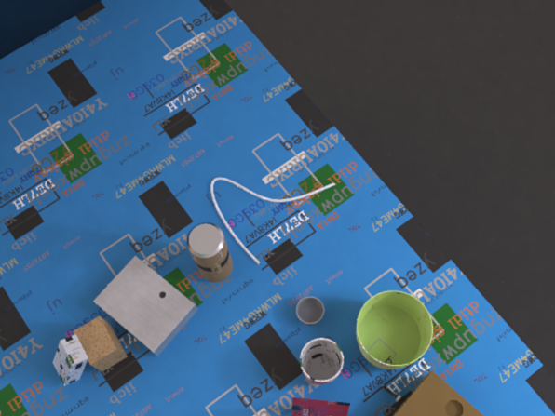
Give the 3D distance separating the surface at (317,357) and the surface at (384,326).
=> 11.2 centimeters
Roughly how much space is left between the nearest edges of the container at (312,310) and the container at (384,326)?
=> 5.3 centimeters
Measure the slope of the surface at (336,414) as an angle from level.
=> 79°
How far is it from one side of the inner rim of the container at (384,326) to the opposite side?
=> 10.5 centimeters
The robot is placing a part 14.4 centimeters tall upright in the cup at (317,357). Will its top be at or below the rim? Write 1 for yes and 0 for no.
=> 0
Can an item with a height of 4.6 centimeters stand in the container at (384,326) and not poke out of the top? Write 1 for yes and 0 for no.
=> 1
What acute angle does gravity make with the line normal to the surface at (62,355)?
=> 60°
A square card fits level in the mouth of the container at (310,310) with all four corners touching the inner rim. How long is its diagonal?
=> 3.9 centimeters
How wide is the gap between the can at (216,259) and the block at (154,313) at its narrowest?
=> 4.2 centimeters
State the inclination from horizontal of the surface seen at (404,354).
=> 0°
